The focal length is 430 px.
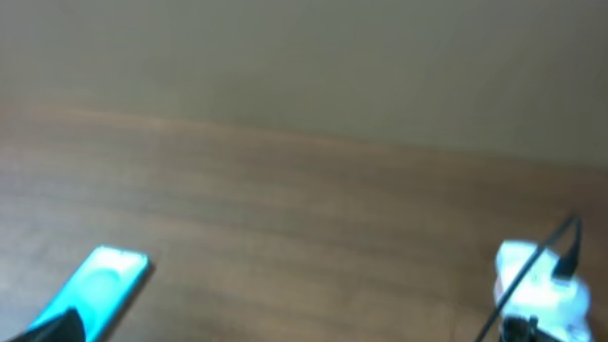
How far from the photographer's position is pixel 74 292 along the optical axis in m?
0.418

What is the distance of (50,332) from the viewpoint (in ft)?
0.261

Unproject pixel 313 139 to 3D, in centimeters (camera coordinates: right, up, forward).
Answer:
(1.5, 5.0, 68.0)

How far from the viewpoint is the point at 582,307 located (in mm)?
366

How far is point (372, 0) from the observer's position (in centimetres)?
55.9

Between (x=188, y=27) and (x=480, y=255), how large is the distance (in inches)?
19.74

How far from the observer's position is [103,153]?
634 mm

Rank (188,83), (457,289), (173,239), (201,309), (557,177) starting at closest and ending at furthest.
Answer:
(201,309) < (457,289) < (173,239) < (557,177) < (188,83)

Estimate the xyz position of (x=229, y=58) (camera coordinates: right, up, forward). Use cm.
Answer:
(-11.3, 16.9, 64.7)

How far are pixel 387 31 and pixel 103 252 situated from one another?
17.59 inches

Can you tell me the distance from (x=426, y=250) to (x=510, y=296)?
0.396 feet

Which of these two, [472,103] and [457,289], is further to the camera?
[472,103]

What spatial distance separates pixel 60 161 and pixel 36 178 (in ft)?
0.146

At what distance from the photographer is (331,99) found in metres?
0.652

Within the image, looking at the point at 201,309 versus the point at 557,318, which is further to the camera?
the point at 201,309

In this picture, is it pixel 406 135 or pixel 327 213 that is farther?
pixel 406 135

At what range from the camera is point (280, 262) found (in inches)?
18.43

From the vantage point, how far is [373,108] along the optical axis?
0.647 metres

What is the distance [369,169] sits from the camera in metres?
0.615

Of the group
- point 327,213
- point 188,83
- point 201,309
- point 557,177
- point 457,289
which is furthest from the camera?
point 188,83

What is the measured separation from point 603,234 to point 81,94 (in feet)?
2.657

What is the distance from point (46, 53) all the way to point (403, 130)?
599 mm

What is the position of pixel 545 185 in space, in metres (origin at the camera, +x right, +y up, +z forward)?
(0.330, -0.020, 0.594)
